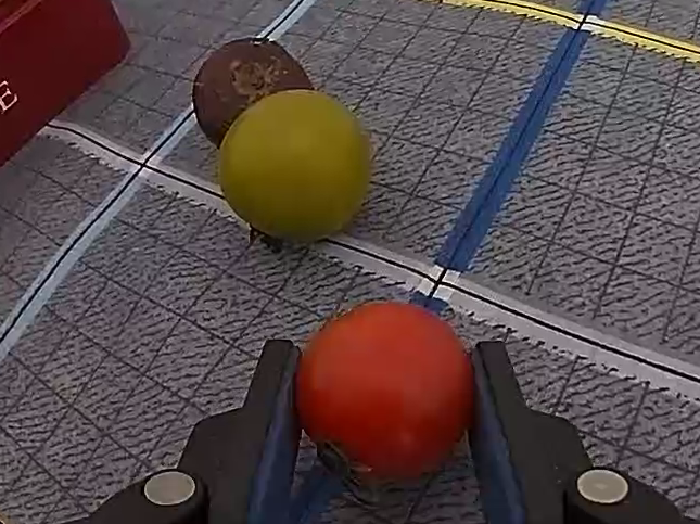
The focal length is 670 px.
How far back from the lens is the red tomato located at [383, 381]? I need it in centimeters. 10.2 centimeters.
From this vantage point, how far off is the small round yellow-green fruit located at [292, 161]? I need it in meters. 0.149 meters.
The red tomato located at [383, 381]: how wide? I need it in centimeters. 2.9 centimeters.
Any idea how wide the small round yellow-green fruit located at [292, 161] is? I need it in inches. 1.4 inches.
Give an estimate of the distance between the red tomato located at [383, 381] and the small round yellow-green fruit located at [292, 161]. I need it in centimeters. 6.3 centimeters.
